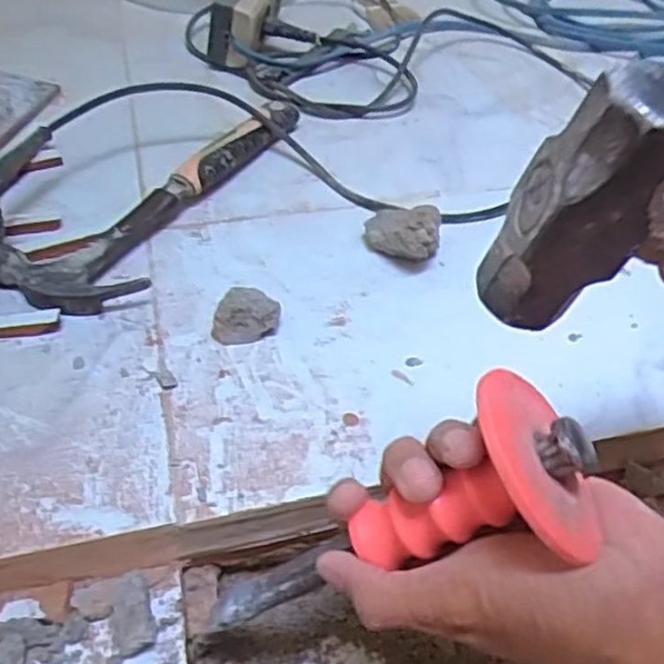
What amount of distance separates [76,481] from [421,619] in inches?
8.07

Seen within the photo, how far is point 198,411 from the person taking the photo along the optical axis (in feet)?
1.401

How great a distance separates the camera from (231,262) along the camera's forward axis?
0.518 metres

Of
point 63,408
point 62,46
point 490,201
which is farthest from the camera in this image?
point 62,46

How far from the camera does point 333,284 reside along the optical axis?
0.507 metres

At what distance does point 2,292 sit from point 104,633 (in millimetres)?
238

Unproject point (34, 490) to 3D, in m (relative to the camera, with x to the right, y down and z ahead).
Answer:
(-0.157, 0.083, 0.385)

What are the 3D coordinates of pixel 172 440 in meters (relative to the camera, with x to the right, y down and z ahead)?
(-0.090, 0.061, 0.412)

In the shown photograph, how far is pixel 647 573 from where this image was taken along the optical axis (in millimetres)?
262

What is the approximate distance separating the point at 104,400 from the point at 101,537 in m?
0.088

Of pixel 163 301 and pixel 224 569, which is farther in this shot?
pixel 163 301

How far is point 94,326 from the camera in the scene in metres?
0.471

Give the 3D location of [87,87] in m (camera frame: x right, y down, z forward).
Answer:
(-0.236, -0.236, 0.703)

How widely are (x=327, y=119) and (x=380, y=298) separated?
0.788ft

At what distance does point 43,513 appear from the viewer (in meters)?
0.377

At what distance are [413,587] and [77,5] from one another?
73.4 cm

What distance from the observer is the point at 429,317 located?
0.493 metres

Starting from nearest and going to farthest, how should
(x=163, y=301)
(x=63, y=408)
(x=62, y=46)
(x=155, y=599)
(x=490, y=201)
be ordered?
(x=155, y=599)
(x=63, y=408)
(x=163, y=301)
(x=490, y=201)
(x=62, y=46)

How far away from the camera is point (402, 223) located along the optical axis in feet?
1.672

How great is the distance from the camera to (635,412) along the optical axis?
0.442 m

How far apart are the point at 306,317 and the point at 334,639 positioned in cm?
19.9

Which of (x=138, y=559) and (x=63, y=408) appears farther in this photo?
(x=63, y=408)

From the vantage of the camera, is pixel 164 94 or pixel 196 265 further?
pixel 164 94
